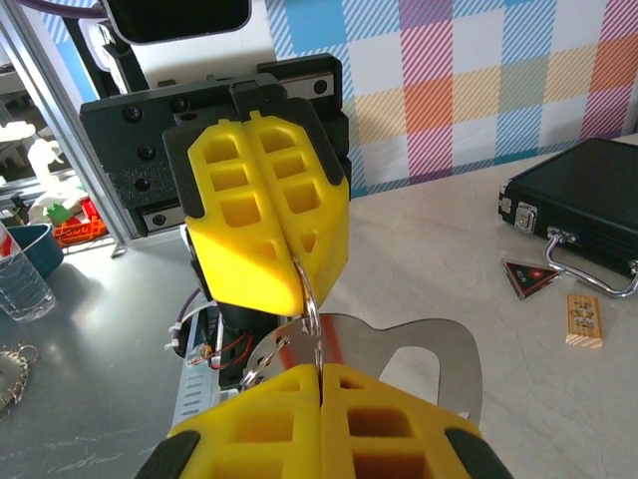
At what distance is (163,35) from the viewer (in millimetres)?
127

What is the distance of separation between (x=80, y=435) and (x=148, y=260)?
0.318 metres

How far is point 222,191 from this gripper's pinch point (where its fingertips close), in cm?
6.0

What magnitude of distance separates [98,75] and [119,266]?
1.127 ft

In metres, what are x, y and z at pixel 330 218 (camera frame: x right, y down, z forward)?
(0.005, -0.007, 0.112)

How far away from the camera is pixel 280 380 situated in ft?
0.268

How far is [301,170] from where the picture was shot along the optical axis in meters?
0.124

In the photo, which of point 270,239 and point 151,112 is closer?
point 270,239

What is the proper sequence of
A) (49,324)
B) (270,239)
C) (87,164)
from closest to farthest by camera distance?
(270,239) → (49,324) → (87,164)

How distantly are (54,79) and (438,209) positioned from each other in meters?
0.634

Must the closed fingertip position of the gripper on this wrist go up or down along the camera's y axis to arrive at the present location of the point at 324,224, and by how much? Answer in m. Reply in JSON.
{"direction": "up", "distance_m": 0.040}

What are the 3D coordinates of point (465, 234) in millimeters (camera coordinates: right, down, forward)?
(218, -10, 566)

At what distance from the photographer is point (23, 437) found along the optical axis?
41.7 centimetres

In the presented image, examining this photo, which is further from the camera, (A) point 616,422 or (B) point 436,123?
(B) point 436,123

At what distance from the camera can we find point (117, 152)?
142 millimetres

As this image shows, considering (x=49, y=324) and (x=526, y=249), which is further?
(x=49, y=324)

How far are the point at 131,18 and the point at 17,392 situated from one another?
0.519 m

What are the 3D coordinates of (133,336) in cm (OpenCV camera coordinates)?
(-24.2, 12.8, 51.9)

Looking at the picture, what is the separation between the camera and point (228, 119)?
138 millimetres

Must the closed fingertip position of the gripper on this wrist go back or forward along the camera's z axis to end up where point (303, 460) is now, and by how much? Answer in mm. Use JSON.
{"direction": "back", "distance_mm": 37}

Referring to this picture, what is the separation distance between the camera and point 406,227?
24.00 inches

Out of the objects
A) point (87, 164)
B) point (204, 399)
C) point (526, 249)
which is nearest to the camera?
point (204, 399)

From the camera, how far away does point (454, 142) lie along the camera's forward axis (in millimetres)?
747

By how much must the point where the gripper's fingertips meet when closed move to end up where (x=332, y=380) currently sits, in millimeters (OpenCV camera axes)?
(2, -6, -11)

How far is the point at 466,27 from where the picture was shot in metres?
0.638

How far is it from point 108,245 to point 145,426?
44.5cm

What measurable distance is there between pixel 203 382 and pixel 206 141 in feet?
1.233
